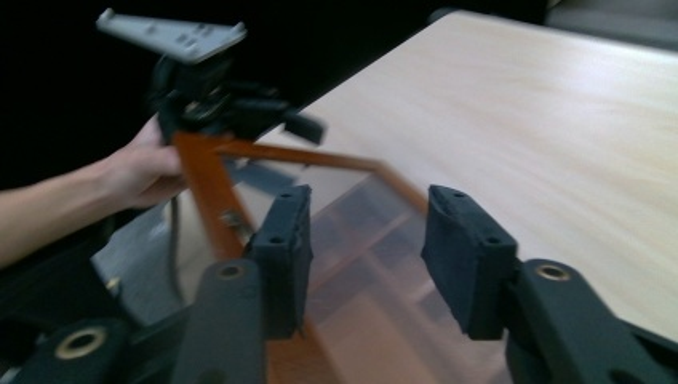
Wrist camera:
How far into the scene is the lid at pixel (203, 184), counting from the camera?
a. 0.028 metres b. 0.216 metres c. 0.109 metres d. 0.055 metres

b.

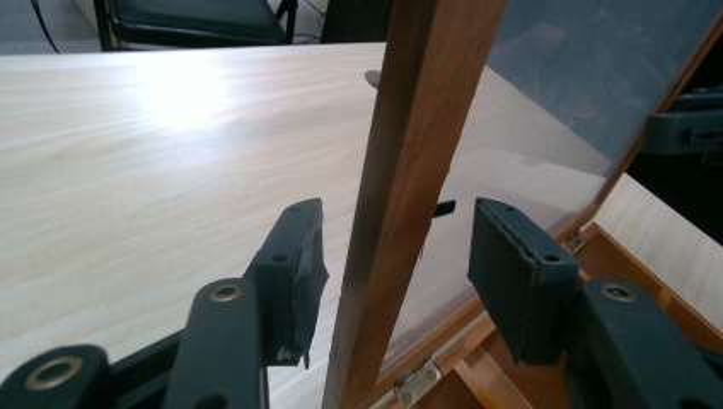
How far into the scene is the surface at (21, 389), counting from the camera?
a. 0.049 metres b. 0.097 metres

a.

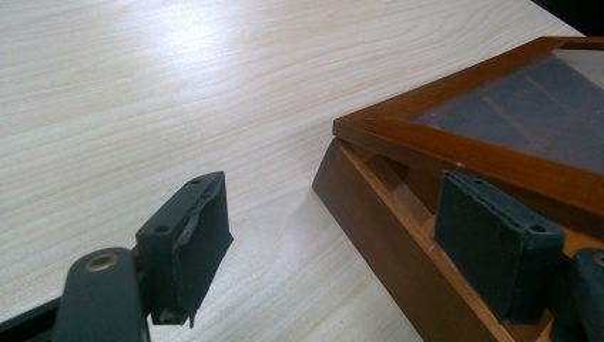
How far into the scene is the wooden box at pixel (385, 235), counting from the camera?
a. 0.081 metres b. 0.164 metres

b.

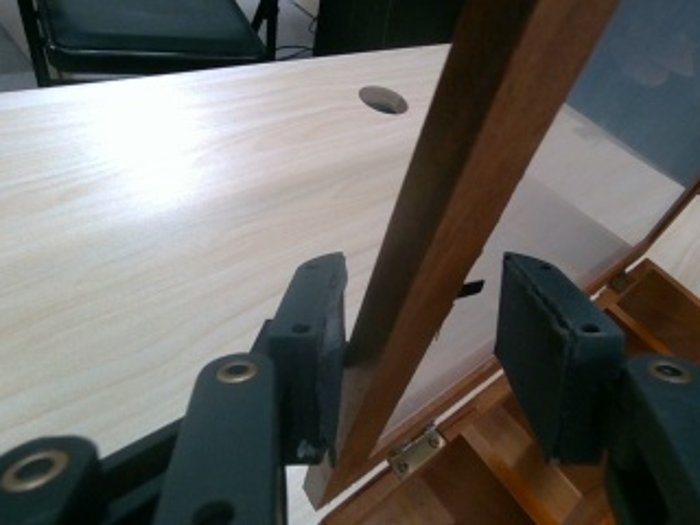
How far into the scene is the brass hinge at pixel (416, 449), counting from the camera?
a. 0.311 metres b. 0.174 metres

b.

